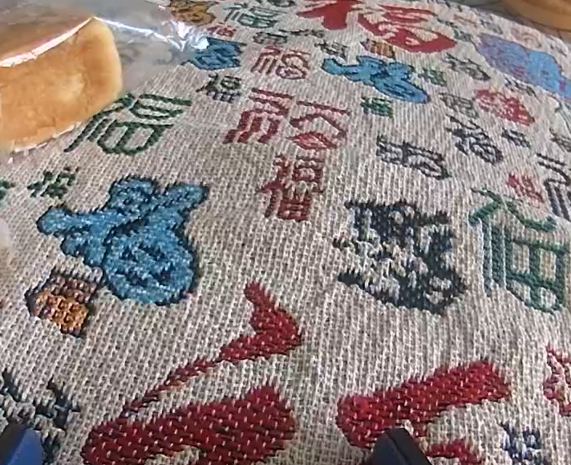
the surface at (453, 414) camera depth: 12.6 centimetres
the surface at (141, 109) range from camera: 21.7 centimetres
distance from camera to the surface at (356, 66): 27.6 centimetres
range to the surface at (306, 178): 17.9 centimetres
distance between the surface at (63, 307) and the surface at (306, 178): 9.5 centimetres
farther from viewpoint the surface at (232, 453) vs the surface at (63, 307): the surface at (63, 307)
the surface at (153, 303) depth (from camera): 14.0 centimetres
